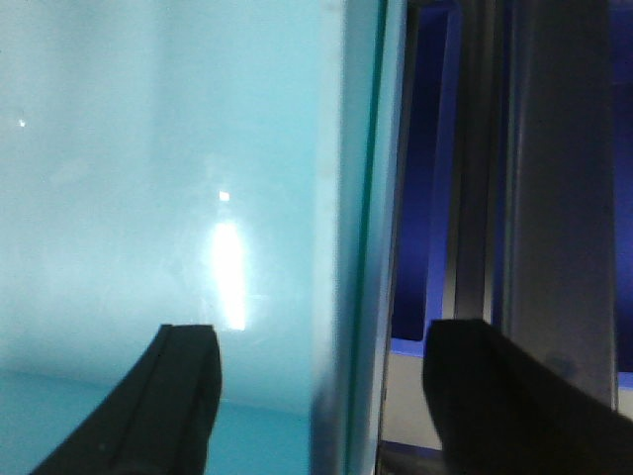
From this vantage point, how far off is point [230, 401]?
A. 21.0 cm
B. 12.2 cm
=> A
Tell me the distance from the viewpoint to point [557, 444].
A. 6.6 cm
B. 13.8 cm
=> A
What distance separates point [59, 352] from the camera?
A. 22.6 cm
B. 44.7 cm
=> A
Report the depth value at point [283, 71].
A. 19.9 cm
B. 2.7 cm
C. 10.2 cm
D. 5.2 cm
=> A
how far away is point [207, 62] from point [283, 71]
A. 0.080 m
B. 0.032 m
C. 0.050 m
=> B
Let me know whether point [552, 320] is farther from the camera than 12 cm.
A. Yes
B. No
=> A
